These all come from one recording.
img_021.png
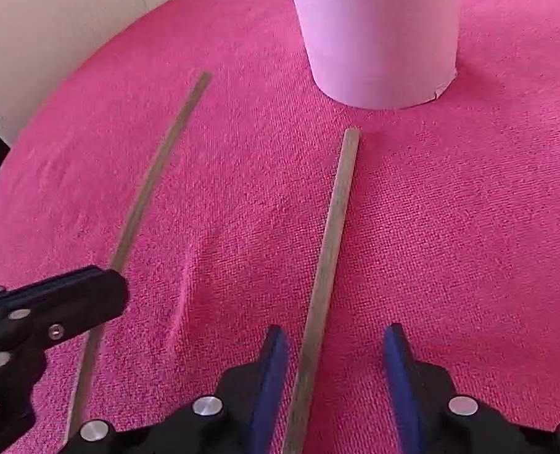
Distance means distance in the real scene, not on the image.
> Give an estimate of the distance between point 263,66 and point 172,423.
0.20 m
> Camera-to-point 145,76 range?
0.25 m
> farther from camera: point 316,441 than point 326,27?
No
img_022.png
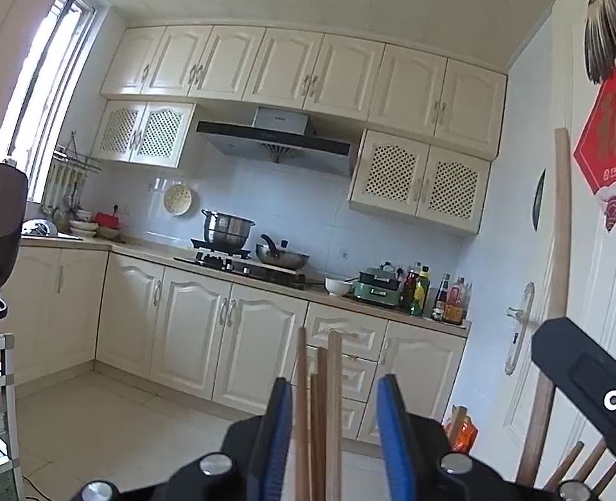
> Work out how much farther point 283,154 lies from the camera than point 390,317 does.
0.35 m
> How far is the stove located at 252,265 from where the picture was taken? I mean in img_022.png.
2.32 m
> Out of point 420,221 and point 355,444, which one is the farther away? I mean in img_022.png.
Point 420,221
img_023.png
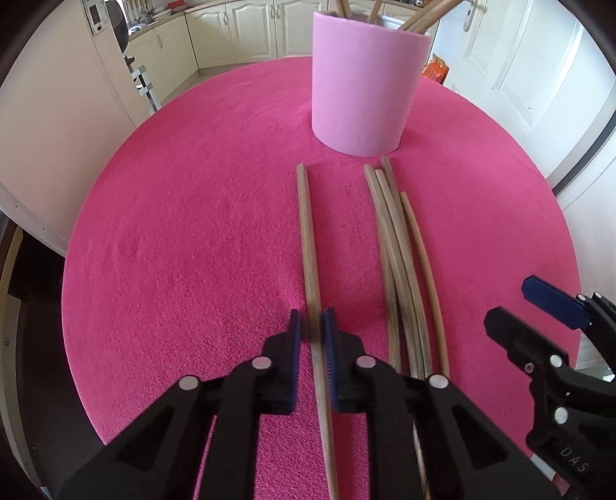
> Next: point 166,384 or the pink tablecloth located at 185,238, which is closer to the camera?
Point 166,384
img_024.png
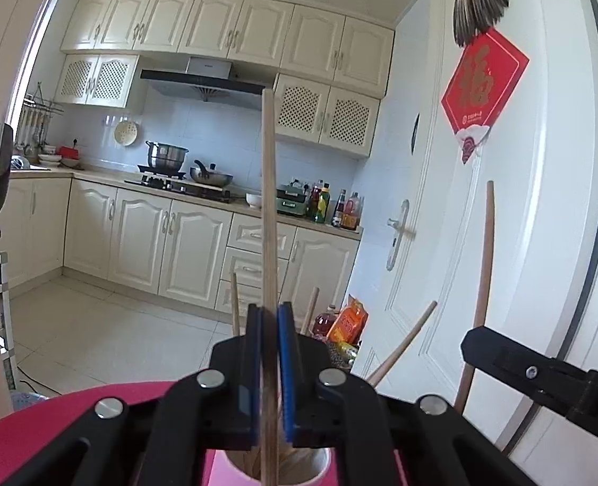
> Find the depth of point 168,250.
2.14 m
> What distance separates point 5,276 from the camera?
0.63 m
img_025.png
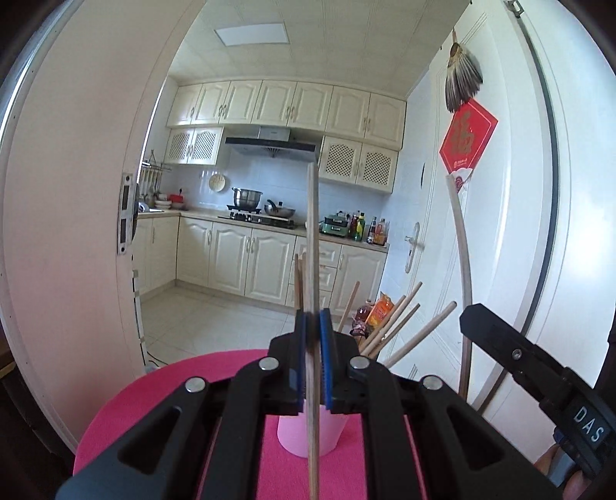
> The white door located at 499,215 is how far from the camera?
0.48 m
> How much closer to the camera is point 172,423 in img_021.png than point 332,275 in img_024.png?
2.23 m
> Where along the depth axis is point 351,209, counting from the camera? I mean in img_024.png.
2.38 m
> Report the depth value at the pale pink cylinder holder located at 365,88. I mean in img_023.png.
0.13 m
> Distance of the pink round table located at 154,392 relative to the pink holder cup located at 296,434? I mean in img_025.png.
0.23 m
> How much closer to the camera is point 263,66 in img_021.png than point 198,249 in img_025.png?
2.08 m
